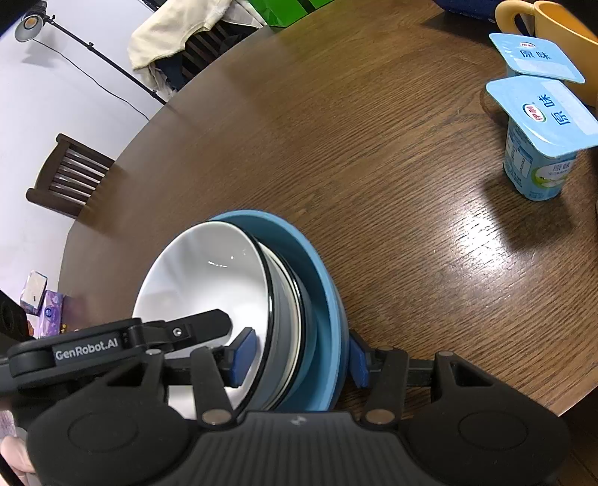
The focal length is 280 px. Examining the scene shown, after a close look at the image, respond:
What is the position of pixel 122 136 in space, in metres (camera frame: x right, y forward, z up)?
(-1.041, 1.245, 0.789)

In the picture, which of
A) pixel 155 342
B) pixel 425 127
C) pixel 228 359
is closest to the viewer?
pixel 228 359

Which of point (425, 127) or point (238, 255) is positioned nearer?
point (238, 255)

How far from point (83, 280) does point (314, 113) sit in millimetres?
572

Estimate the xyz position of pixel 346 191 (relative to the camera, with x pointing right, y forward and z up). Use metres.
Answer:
(0.036, 0.212, 0.063)

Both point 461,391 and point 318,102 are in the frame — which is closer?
point 461,391

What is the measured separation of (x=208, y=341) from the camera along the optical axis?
0.537 feet

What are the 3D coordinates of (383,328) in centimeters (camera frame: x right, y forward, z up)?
(5.3, 16.9, -3.7)

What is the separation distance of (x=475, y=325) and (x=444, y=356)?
7.5cm

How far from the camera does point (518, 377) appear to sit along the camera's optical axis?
0.383 ft

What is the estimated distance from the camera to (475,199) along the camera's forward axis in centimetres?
15.9

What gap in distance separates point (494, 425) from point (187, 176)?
397mm

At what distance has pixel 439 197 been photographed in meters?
0.173

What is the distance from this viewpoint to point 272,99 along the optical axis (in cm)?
30.7

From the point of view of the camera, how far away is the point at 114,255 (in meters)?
0.406

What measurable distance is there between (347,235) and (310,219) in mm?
36

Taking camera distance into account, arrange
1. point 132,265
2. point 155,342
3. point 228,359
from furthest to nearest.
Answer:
1. point 132,265
2. point 155,342
3. point 228,359

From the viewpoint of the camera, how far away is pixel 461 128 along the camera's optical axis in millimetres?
176

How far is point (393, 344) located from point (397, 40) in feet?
1.132

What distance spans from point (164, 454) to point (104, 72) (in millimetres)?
1916

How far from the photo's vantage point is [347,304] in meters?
0.186

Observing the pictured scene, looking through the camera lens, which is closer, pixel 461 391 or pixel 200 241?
pixel 461 391

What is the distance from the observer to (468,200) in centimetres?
16.1
